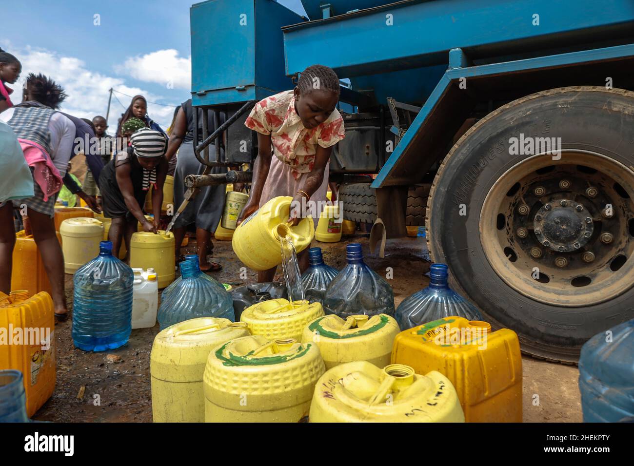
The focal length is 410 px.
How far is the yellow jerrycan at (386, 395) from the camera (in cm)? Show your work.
Edges: (311, 397), (458, 397)
True span ≈ 37.2 cm
Span in pixels = 458 − 311 = 147 px
Distance from the camera = focal length × true span / span in pixels = 410 × 37.2 / 147 = 103.8 cm
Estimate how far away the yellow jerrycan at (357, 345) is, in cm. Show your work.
Edges: (303, 333), (400, 332)
True span ≈ 33.8 cm
Span in pixels = √((400 − 303)² + (333 − 332)²) = 97 px
Distance from the camera = focal length × true span / span in pixels = 410 × 33.8 / 97 = 142.9 cm
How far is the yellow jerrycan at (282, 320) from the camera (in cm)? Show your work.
Edges: (243, 311), (321, 316)
True span ≈ 31.5 cm
Span in pixels = √((321 − 243)² + (316 − 311)²) = 78 px
Distance from the camera = focal length × true span / span in pixels = 410 × 31.5 / 78 = 165.6 cm
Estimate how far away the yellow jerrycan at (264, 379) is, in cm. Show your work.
Edges: (203, 373), (324, 373)
True span ≈ 34.9 cm
Span in pixels = 324 − 203 = 121 px
Distance from the camera = focal length × true span / span in pixels = 410 × 34.9 / 121 = 118.3 cm
